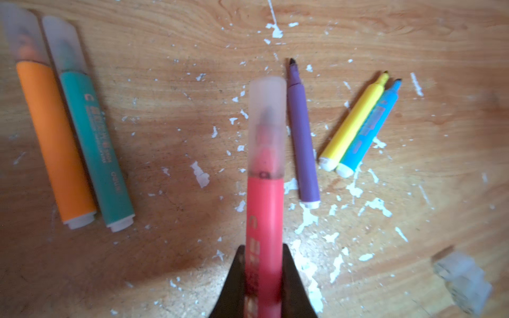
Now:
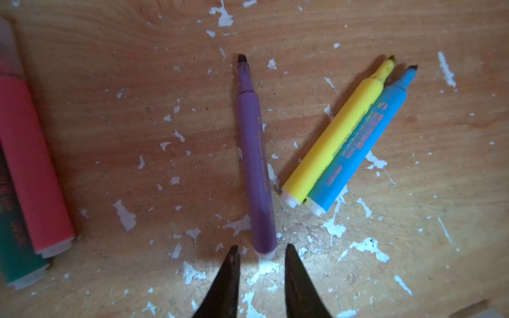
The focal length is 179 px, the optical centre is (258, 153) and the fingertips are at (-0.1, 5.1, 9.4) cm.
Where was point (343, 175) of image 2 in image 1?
[362, 147]
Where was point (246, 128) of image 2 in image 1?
[298, 109]
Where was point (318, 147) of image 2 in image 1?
[345, 127]
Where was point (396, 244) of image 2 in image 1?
[395, 203]
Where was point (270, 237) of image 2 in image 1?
[315, 191]
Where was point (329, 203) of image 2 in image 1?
[355, 167]
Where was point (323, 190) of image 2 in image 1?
[350, 157]
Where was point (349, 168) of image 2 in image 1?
[366, 143]
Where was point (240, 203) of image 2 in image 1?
[289, 168]
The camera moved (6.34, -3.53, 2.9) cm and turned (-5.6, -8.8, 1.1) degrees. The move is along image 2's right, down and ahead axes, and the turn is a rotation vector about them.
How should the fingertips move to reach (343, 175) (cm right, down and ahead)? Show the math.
Same point in image 1: (362, 147)
Lens distortion: small
With the camera's turn undone = (362, 147) rotated by (5.6, 8.8, -1.1) degrees = (404, 125)
Shift in x = 404 − 343 = 61 px
Pixels from centre = 404 − 258 = 146 px
Depth = (focal length × move right − pixels from centre × move ahead) / shift = (179 × 6.34 − 146 × 2.9) / 61 = (1134.86 − 423.4) / 61 = 711.46 / 61 = 11.7 cm
Right of the camera = (x − centre x) × depth / focal length = (343 − 258) × 11.7 / 179 = 5.6 cm
Down from the camera = (y − centre y) × depth / focal length = (175 − 153) × 11.7 / 179 = 1.4 cm
From the fingertips = (right, down, depth) − fingertips = (5.6, 1.4, 11.7) − (-0.1, 5.1, 9.4) = (5.7, -3.7, 2.3) cm
Is that point where the fingertips would close? no
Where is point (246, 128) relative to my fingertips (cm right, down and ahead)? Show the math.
Same point in image 1: (298, 109)
Lens distortion: small
With the camera's turn undone = (298, 109) rotated by (5.6, 8.8, -1.1) degrees = (329, 86)
Shift in x = 329 − 246 = 83 px
Pixels from centre = 329 − 258 = 71 px
Depth = (focal length × move right − pixels from centre × move ahead) / shift = (179 × 6.34 − 71 × 2.9) / 83 = (1134.86 − 205.9) / 83 = 928.96 / 83 = 11.2 cm
Right of the camera ≈ -0.8 cm
Down from the camera ≈ -1.4 cm
From the fingertips = (right, down, depth) − fingertips = (-0.8, -1.4, 11.2) − (-0.1, 5.1, 9.4) = (-0.7, -6.5, 1.8) cm
Is that point where the fingertips would close? no
